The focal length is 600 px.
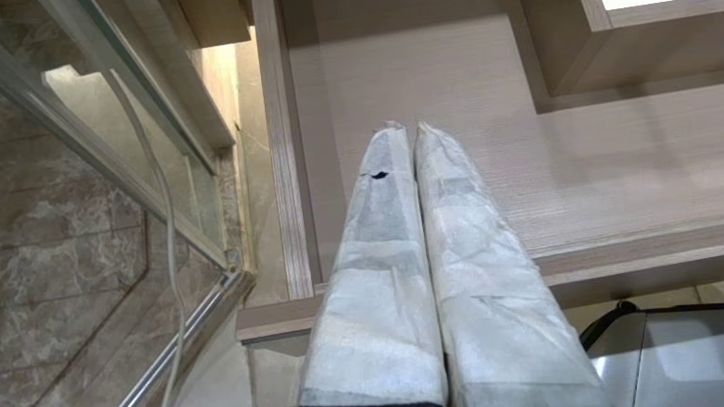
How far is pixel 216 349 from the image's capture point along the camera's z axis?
765mm

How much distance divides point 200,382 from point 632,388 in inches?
19.75

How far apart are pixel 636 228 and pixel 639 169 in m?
0.06

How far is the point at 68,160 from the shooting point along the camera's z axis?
834 mm

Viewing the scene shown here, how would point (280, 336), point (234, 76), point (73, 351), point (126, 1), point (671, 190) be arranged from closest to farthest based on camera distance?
point (280, 336) → point (126, 1) → point (671, 190) → point (73, 351) → point (234, 76)

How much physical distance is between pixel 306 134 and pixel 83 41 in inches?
9.64

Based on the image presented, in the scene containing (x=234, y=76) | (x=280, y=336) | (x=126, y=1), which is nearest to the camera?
(x=280, y=336)

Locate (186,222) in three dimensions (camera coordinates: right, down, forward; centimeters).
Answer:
(-18.3, 1.9, 61.4)

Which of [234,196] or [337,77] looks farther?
[234,196]

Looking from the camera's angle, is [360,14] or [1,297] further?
[1,297]

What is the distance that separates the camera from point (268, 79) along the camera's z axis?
18.82 inches

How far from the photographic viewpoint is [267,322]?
35.1 centimetres

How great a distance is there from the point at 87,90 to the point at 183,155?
0.27 m

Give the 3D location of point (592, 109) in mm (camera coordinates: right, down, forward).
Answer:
(230, -95, 591)

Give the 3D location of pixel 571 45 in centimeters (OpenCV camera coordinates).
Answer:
(18.7, -14.2, 52.6)

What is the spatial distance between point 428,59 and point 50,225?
0.56 meters

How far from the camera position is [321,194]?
0.57m

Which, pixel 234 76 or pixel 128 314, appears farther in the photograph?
pixel 234 76

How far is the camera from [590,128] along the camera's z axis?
0.59 meters

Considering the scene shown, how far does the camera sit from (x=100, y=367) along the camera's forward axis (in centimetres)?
74.1

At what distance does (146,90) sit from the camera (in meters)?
0.57

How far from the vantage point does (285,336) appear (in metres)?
0.35

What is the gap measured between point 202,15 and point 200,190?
0.701 ft
